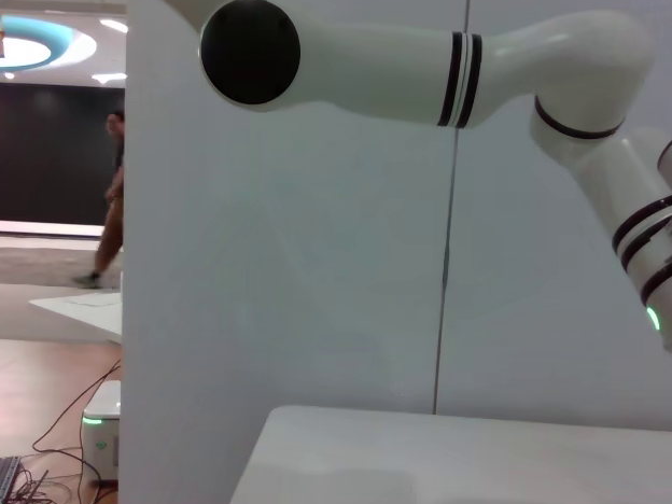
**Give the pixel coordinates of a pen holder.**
Not in view.

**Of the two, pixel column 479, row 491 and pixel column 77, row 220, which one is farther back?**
pixel column 77, row 220

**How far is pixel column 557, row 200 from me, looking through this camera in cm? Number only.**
73.1

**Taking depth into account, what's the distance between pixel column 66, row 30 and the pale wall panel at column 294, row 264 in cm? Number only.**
327.7

